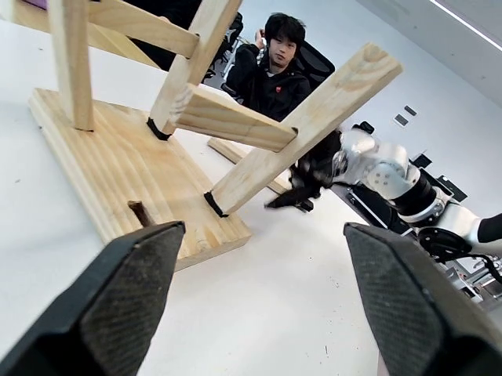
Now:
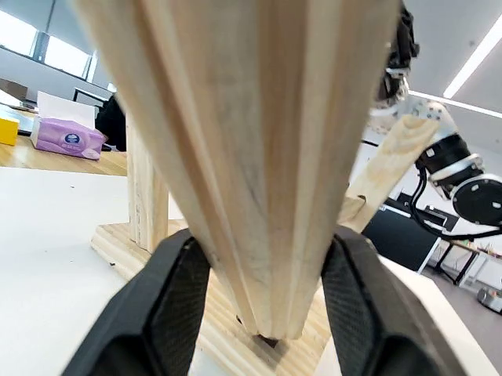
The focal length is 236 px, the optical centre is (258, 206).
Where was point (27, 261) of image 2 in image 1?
out of view
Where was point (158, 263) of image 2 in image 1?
on the gripper
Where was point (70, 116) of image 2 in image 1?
out of view
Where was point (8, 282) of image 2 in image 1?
out of view
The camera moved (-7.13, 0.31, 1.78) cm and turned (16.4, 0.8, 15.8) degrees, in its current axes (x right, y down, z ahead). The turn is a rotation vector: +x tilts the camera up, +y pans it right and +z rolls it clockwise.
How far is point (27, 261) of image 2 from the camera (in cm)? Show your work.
In image 1: out of view, so can't triangulate
Depth ≈ 19.0 cm
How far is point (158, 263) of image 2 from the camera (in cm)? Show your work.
In image 1: it moves with the camera, so can't triangulate
Depth ≈ 6.7 cm
